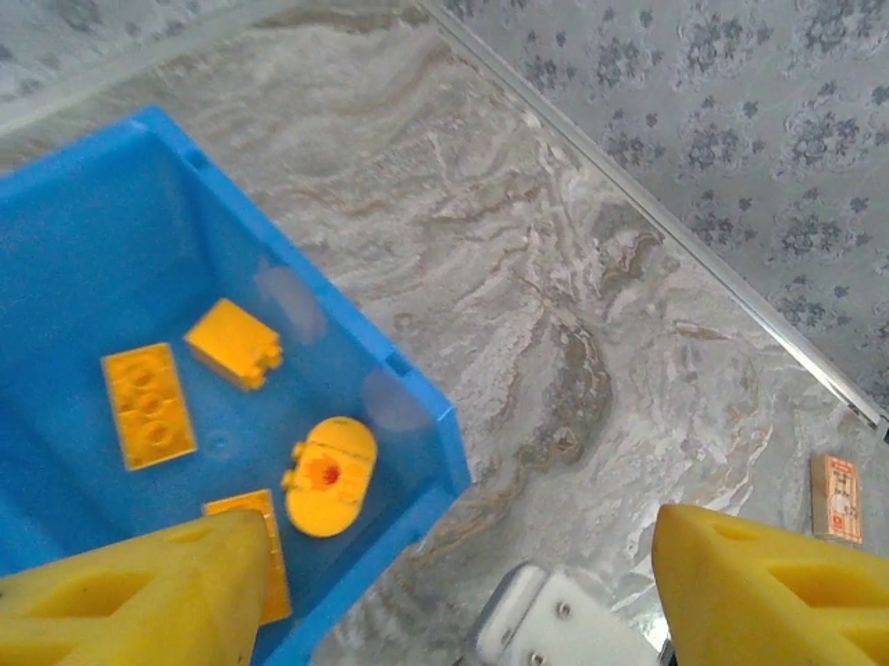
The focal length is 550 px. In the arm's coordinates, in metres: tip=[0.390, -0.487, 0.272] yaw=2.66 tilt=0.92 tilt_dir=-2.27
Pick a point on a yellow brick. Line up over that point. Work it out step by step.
Yellow brick: at (153, 422)
Where the gripper would land: (350, 573)
Error right in the picture ≈ -0.107 m
Error up in the picture ≈ 0.074 m
Picture right, in the arm's axes = (cos(yaw), sin(yaw)) = (cos(2.66), sin(2.66)) = (-0.886, 0.463)
Picture up, in the arm's axes = (-sin(yaw), cos(yaw)) = (-0.463, -0.886)
Move = error right * picture right + error up * picture up = -0.107 * (-0.886, 0.463) + 0.074 * (-0.463, -0.886) = (0.061, -0.115) m
Goal = tip + move = (0.390, -0.487) + (0.061, -0.115) = (0.451, -0.602) m
Length of the move = sqrt(0.061^2 + (-0.115)^2) = 0.130 m
Lined up already (within 0.02 m)? 0.130 >= 0.02, so no
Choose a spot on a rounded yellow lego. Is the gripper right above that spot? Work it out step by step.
Rounded yellow lego: at (325, 489)
Where the gripper would land: (350, 573)
Error right in the picture ≈ -0.014 m
Error up in the picture ≈ 0.041 m
Picture right, in the arm's axes = (cos(yaw), sin(yaw)) = (cos(2.66), sin(2.66)) = (-0.886, 0.463)
Picture up, in the arm's axes = (-sin(yaw), cos(yaw)) = (-0.463, -0.886)
Move = error right * picture right + error up * picture up = -0.014 * (-0.886, 0.463) + 0.041 * (-0.463, -0.886) = (-0.007, -0.043) m
Goal = tip + move = (0.390, -0.487) + (-0.007, -0.043) = (0.383, -0.530) m
Length of the move = sqrt((-0.007)^2 + (-0.043)^2) = 0.044 m
Lined up (within 0.02 m)? 0.044 >= 0.02, so no
